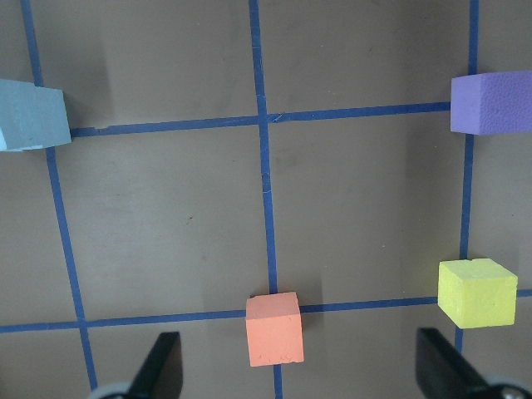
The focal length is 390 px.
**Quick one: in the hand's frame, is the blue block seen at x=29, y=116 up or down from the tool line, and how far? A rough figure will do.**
11 cm up

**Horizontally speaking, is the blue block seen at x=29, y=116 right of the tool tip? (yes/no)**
No

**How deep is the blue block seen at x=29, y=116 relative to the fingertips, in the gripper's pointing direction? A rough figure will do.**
22 cm

